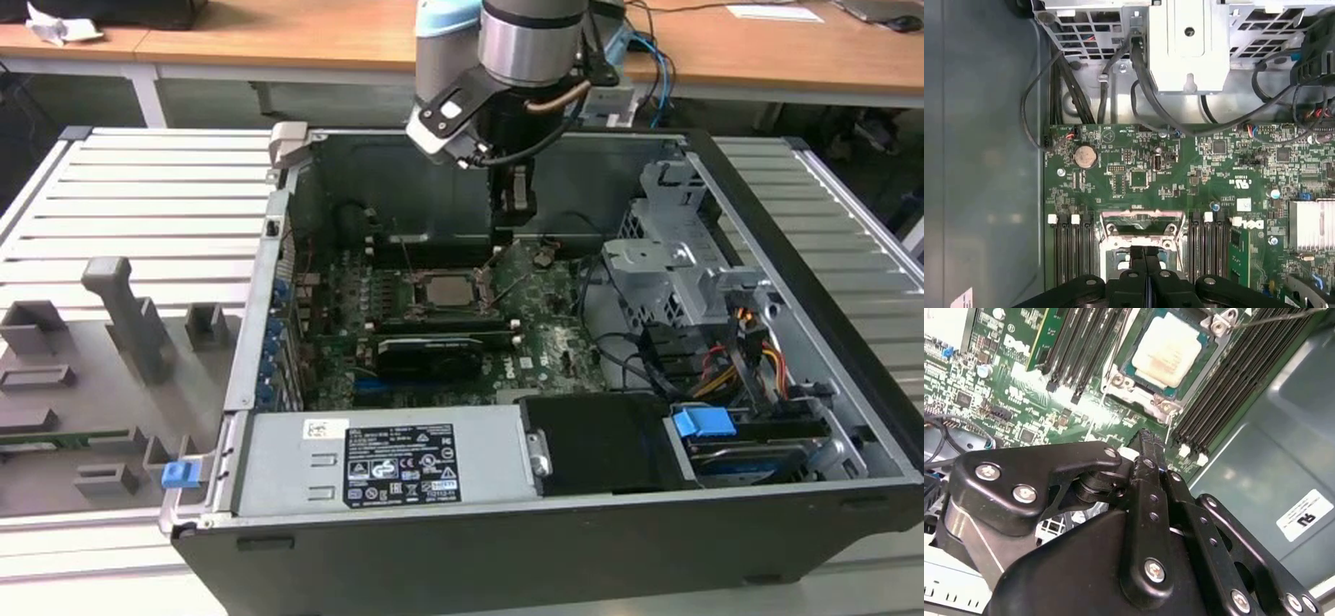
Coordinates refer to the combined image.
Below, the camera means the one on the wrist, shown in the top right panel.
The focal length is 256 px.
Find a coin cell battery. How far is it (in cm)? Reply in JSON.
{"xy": [1084, 156], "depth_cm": 23.1}
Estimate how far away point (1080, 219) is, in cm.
22.6
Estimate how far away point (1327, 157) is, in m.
0.23
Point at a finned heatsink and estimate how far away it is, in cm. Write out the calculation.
Location: (1313, 224)
Endpoints: (1312, 201), (1312, 249)
Size in pixels = 249 - 201 = 48 px
True size ~ 4.3 cm
Distance = focal length * true size / size in pixels = 256 * 4.3 / 48 = 22.9 cm
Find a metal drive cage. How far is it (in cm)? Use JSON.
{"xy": [1188, 39], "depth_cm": 15.2}
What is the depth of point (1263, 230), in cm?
23.2
